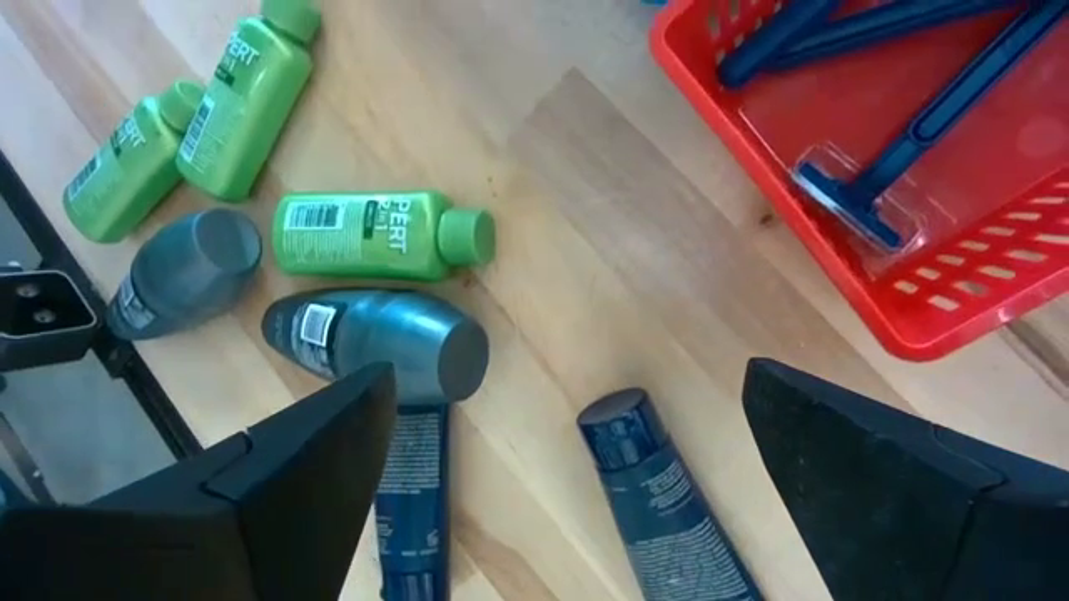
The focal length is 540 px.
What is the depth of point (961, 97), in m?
0.158
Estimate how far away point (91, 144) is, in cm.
30.5
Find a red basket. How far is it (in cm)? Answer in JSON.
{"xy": [986, 272], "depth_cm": 14.2}
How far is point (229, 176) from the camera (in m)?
0.248
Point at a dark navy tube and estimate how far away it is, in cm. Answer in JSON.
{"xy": [689, 568], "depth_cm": 19.6}
